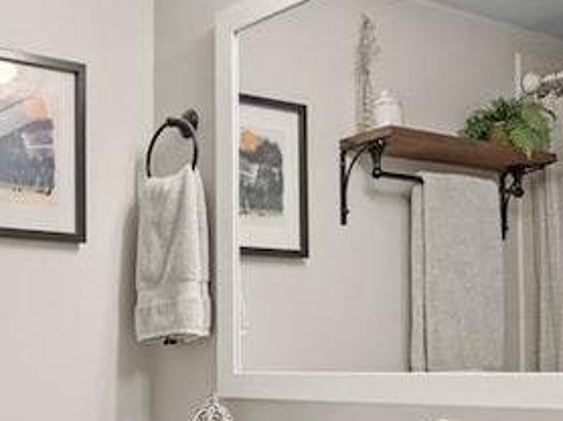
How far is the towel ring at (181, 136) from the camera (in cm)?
259.5
